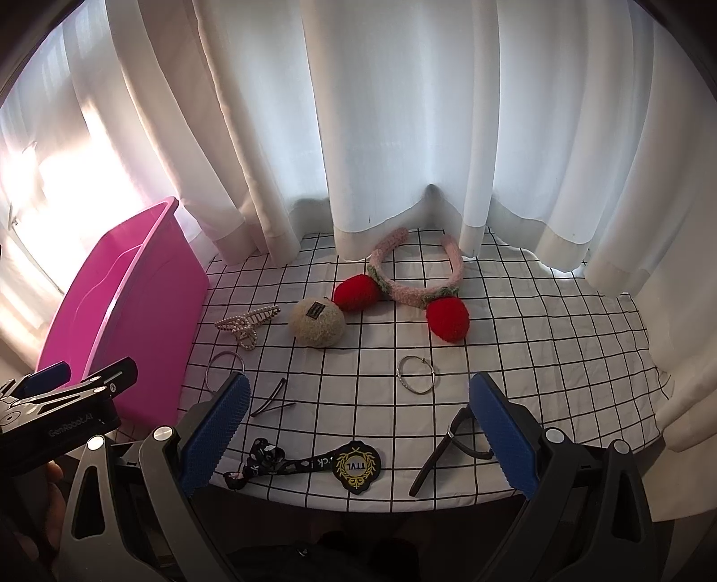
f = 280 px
Question: Depth of pixel (360,152) from the viewer?
1) 13 centimeters
2) 20 centimeters
3) 30 centimeters
4) 44 centimeters
Answer: 3

Question: Let me know the depth of pixel (406,455).
1) 27 centimeters
2) 43 centimeters
Answer: 1

Question: How much further away from here is pixel (308,146) than pixel (244,388)?
1) 26 centimeters
2) 52 centimeters
Answer: 1

Question: Can you tell how far pixel (429,458) is from the camera?
1) 26 centimeters
2) 55 centimeters
Answer: 1

Question: Estimate the distance that separates pixel (429,458) and pixel (244,388).
1) 184 centimeters
2) 93 centimeters
3) 24 centimeters
4) 47 centimeters
Answer: 3

Question: For this image, determine the depth of pixel (452,157).
1) 68 centimeters
2) 35 centimeters
Answer: 2

